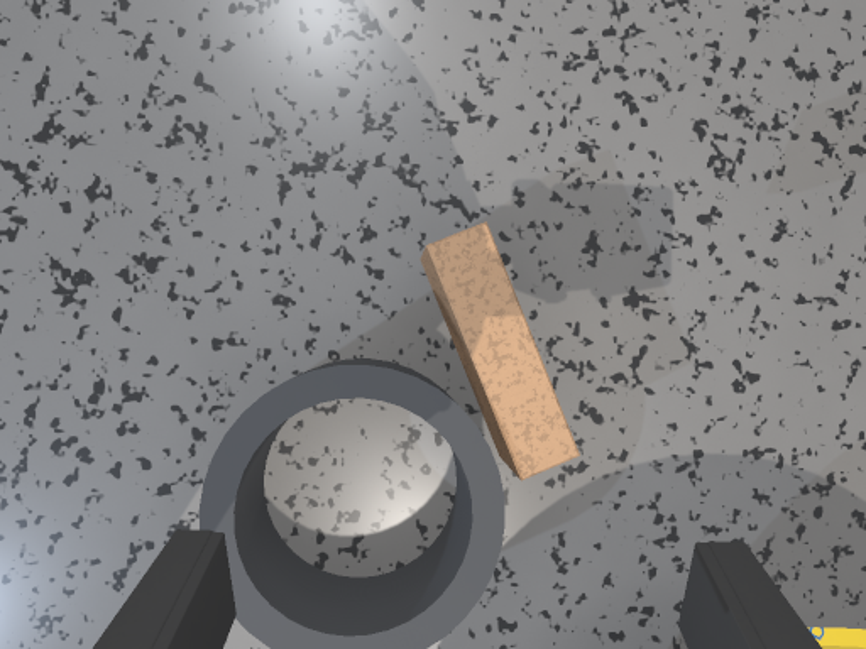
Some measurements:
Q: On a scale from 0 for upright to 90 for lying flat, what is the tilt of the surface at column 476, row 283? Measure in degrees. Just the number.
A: 90
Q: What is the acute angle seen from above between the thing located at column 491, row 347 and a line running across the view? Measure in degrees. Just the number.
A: 68
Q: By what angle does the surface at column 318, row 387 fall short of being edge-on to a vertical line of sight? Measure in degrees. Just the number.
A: 90
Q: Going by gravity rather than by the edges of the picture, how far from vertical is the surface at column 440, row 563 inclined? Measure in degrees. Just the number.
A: 0
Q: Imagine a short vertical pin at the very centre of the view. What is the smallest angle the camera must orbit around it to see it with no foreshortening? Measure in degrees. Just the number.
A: 86
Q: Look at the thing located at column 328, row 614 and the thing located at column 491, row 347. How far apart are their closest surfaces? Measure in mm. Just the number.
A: 6
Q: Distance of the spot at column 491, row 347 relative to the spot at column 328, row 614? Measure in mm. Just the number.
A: 106
